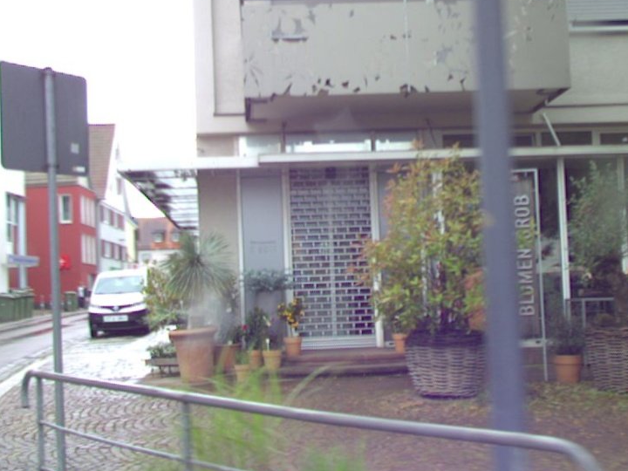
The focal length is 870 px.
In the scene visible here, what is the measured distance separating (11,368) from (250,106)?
595 centimetres

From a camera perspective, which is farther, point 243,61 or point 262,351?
point 262,351

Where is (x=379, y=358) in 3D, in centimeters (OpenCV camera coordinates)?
(77, 140, 1011)

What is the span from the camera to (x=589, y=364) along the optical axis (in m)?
9.23

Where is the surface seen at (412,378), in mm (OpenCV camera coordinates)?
(1147, 1632, 10176)

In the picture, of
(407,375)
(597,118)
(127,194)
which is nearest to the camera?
(407,375)

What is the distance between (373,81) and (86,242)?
54.6m

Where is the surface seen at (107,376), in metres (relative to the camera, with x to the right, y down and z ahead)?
(-2.67, 1.78, 11.18)

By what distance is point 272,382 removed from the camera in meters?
10.2

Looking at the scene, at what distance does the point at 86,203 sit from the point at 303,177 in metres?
53.3

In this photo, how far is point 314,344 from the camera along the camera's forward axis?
10962mm

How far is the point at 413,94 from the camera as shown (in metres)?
11.1

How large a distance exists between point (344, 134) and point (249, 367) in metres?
3.42

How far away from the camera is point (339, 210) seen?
11748 millimetres

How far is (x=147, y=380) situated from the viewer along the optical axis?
410 inches

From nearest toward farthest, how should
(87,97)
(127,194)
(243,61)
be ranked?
(87,97)
(243,61)
(127,194)

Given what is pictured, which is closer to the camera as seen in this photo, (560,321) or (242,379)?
(560,321)

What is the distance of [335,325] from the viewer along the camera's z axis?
38.5 ft

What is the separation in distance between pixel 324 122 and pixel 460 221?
4477 millimetres

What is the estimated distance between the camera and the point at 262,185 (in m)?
11.7

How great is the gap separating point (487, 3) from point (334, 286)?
861 centimetres

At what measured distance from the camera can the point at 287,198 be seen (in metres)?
11.7
